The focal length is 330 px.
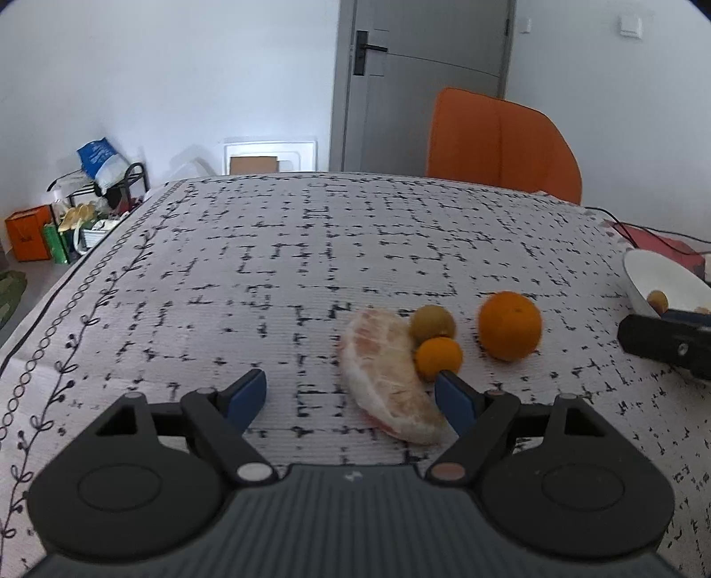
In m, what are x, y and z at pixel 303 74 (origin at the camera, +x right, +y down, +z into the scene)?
(-0.230, -1.038, 1.285)

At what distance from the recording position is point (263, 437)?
138 millimetres

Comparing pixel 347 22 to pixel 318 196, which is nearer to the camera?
pixel 318 196

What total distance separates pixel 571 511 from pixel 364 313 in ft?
0.498

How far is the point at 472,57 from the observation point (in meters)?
1.262

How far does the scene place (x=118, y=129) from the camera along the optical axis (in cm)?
126.7

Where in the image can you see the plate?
(657, 276)

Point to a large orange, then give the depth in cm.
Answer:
[509,326], 16.9 cm

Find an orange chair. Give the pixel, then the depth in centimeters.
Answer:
(501, 142), 69.7 centimeters

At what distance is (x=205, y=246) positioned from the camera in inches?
10.41

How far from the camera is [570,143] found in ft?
3.241

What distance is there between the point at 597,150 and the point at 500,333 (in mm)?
1178

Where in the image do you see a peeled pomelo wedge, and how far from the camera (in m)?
(388, 378), 0.151 m

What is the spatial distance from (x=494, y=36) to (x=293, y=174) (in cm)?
160.7

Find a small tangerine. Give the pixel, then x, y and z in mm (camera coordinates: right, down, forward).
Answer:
[438,358], at (43, 31, 161)

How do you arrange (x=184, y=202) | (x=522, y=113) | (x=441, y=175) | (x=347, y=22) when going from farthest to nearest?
1. (x=347, y=22)
2. (x=522, y=113)
3. (x=441, y=175)
4. (x=184, y=202)

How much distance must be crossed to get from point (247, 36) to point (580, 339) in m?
1.678

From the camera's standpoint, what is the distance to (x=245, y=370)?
16.6 centimetres

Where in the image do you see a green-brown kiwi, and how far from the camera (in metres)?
[432,323], 0.179 metres

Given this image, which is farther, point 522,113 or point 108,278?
point 522,113

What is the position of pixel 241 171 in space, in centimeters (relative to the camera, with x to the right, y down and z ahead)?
(-55.1, -62.2, 149.3)

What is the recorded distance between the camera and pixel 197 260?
0.245 meters

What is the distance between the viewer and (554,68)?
955 millimetres
